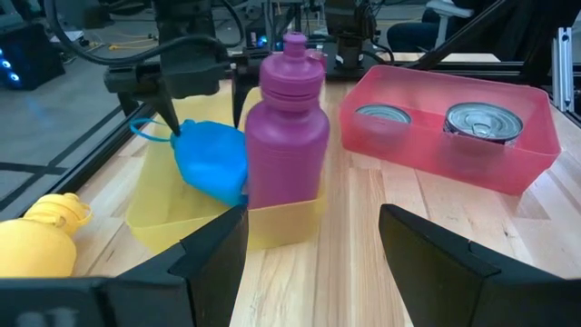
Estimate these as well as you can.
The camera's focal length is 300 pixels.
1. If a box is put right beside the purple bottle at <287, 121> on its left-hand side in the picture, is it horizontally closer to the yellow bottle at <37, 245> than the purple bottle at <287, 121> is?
yes
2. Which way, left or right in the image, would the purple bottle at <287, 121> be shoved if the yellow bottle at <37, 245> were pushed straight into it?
right
